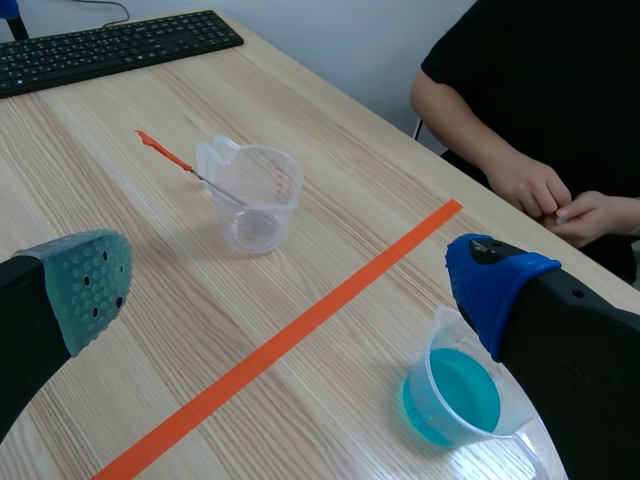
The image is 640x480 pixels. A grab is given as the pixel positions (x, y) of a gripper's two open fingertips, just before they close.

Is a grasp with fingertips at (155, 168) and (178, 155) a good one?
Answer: Yes

